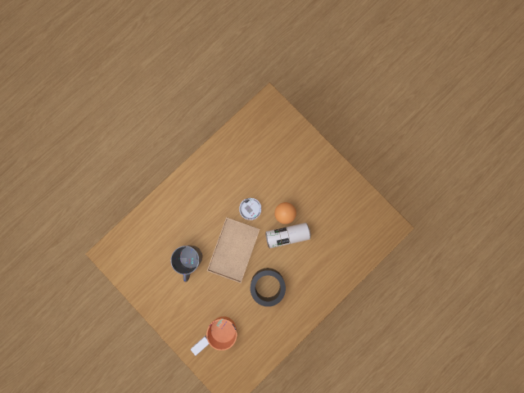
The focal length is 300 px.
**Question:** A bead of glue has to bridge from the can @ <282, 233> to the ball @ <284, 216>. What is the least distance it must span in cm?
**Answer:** 0.9 cm

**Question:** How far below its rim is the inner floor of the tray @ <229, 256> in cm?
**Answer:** 1.4 cm

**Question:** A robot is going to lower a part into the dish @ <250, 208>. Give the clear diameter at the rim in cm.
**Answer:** 6.6 cm

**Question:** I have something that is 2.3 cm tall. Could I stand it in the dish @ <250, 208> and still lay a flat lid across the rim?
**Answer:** No

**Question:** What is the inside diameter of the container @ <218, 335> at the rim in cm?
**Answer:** 8.4 cm

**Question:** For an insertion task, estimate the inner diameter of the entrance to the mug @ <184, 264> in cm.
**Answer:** 7.8 cm

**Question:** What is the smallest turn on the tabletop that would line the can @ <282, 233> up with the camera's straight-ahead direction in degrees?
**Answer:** 77 deg

